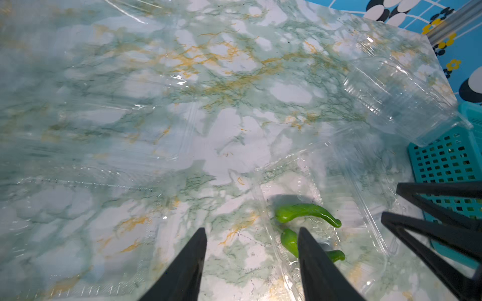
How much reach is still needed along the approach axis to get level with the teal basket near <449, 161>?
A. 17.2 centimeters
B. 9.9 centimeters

A

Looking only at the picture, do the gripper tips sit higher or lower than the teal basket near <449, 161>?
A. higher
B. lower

B

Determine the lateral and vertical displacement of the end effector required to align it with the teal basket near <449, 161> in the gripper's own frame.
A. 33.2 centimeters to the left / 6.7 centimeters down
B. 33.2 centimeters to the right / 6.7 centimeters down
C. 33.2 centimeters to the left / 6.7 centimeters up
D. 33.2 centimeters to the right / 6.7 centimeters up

B

